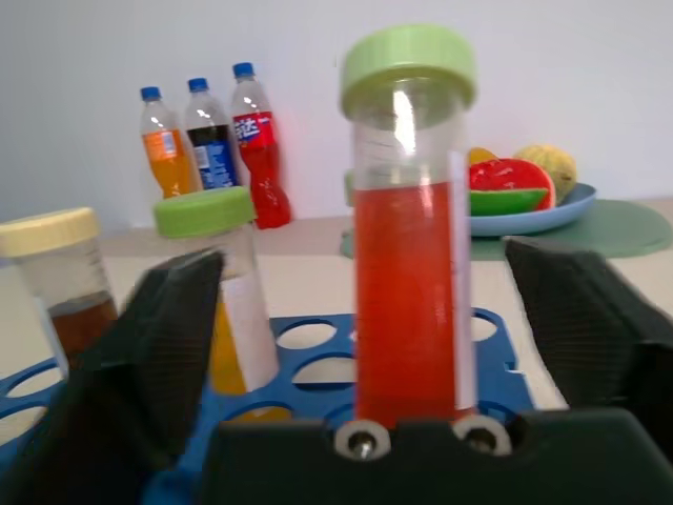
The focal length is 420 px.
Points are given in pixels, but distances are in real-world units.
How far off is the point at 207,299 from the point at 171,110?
703mm

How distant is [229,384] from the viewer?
0.491 ft

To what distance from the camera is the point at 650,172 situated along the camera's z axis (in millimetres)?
471

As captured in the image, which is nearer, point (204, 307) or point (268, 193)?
point (204, 307)

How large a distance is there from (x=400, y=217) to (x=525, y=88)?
1.604 feet

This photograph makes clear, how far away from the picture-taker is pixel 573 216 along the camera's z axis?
39.4 cm

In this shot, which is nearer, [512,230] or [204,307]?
[204,307]

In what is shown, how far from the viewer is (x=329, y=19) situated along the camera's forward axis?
55.8 centimetres

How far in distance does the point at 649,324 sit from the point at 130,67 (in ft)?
2.709

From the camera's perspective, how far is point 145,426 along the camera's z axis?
6.7cm

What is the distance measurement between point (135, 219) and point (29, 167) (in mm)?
310

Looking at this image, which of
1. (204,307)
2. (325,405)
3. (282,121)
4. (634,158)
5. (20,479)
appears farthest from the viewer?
(282,121)

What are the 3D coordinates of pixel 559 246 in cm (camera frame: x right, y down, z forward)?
(4.9, -0.1, 8.7)

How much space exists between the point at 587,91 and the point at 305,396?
19.76 inches

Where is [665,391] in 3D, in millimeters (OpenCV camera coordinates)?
(49, 21, 61)

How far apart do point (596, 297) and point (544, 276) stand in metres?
0.015

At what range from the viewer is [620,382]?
64 mm

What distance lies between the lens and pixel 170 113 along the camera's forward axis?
68.8 cm

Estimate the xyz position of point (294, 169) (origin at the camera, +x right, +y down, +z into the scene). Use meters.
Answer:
(-0.057, -0.129, 0.657)

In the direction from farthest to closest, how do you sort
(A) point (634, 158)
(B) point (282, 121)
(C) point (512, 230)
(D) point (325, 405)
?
(B) point (282, 121) > (A) point (634, 158) > (C) point (512, 230) > (D) point (325, 405)

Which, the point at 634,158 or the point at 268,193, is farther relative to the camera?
the point at 268,193

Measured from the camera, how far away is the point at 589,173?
496mm

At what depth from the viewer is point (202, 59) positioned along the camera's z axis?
2.138 feet
